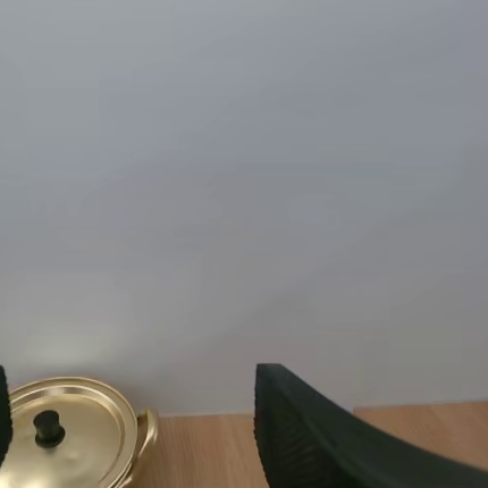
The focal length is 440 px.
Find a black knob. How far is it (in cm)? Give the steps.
Position in the image: (48, 427)
Endpoints: (47, 410), (51, 447)
Size in the image = √((51 - 47)² + (447 - 410)²) = 37 px
Real size ≈ 3.5 cm
Depth = focal length × real size / size in the image = 440 × 3.5 / 37 = 41.6 cm
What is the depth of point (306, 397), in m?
0.093
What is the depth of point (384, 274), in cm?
45.5
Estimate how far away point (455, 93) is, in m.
0.372
